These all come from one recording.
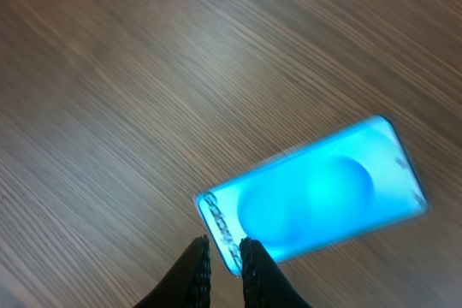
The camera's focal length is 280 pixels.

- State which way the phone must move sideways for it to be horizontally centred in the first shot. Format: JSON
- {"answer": "left"}
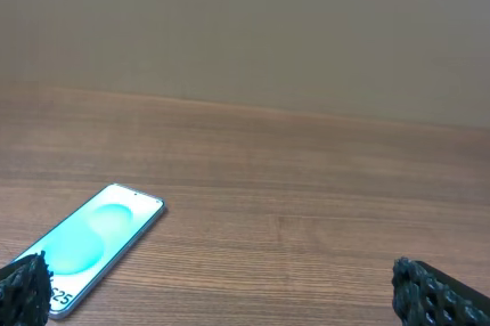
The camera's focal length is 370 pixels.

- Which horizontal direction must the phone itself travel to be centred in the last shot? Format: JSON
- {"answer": "right"}
